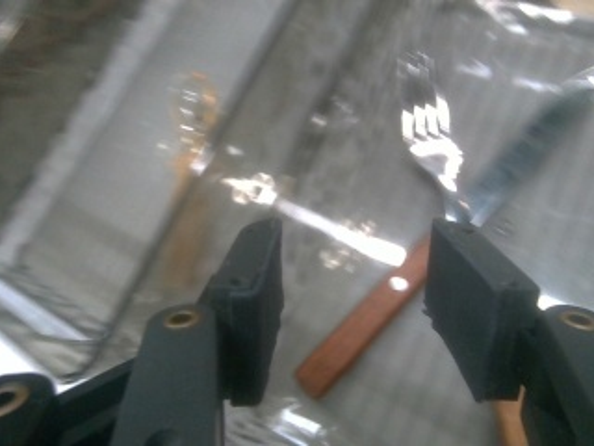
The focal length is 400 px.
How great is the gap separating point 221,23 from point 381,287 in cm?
21.1

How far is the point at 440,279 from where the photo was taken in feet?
0.29

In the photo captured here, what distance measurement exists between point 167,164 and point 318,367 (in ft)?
0.50

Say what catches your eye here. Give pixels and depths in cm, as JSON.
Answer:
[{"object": "fork", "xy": [435, 155], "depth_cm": 20.4}, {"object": "knife", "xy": [539, 140], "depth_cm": 19.0}]

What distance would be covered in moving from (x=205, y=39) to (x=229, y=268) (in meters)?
0.24

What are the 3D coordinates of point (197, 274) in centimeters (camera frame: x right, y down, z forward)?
(-5.3, 2.8, 22.2)

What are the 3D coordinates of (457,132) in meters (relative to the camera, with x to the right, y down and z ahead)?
(0.083, -0.047, 0.204)

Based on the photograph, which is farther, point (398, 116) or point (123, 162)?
point (123, 162)

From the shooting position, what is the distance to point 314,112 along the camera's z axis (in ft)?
0.71

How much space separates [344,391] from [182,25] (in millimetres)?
262

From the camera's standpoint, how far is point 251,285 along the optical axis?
75 millimetres

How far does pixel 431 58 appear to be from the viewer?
0.22m

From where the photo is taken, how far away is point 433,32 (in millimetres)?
228

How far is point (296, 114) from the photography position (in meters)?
0.20

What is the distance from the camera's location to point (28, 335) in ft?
0.52

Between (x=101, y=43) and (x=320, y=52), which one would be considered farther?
(x=101, y=43)

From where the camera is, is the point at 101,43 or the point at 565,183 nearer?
the point at 565,183

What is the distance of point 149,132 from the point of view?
0.869 ft
